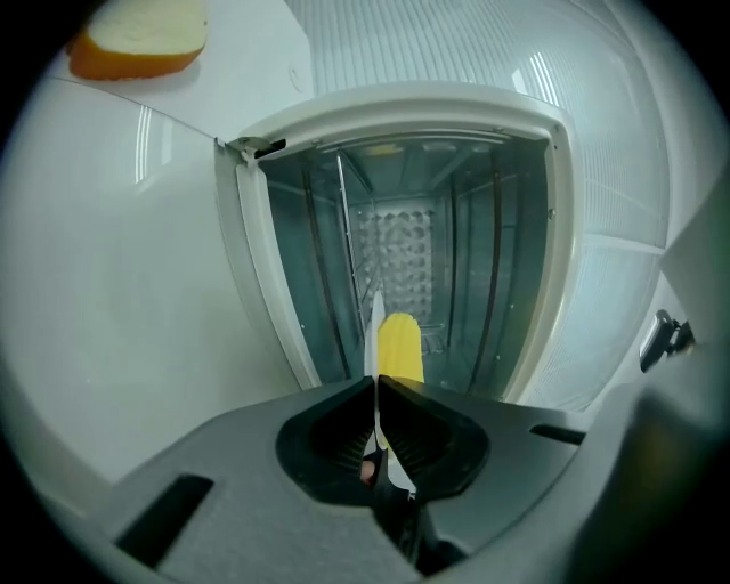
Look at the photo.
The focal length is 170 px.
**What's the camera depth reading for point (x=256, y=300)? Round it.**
about 12 cm

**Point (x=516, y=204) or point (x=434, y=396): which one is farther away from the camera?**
point (x=516, y=204)

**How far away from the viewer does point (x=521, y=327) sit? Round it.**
about 13 cm

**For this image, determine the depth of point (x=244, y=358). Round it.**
about 12 cm

